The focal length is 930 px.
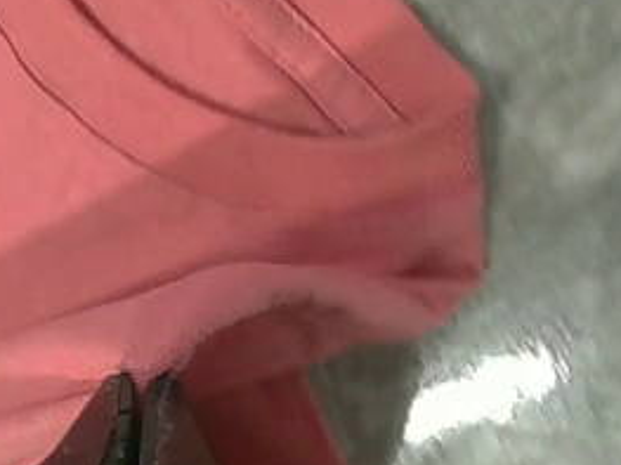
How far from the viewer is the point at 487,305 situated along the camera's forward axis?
208mm

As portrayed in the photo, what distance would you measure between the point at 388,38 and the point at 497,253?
2.00 inches

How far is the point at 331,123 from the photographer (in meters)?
0.21

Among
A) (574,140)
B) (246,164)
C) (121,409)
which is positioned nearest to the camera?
(121,409)

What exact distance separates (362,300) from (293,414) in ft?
0.11

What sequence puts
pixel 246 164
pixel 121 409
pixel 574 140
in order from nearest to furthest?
1. pixel 121 409
2. pixel 574 140
3. pixel 246 164

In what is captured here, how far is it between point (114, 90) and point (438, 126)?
0.261 feet

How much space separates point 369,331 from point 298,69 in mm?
60

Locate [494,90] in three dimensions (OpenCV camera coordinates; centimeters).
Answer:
(3.7, -2.9, 19.7)

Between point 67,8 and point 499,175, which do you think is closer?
point 499,175

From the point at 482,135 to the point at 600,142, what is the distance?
0.074ft

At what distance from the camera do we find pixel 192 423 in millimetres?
119

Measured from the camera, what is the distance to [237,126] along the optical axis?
21.5cm

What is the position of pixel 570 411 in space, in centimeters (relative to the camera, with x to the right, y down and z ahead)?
(5.5, 3.9, 20.8)

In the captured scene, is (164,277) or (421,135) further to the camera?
(164,277)

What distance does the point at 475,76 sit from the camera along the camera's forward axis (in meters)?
0.20

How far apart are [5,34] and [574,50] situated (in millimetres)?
138

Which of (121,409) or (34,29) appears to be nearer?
(121,409)

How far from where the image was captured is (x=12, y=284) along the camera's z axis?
0.825 ft

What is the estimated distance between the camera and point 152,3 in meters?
0.22

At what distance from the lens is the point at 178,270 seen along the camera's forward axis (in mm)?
230

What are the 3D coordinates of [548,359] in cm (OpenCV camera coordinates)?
(5.0, 2.8, 20.7)

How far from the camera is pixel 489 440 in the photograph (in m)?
0.22
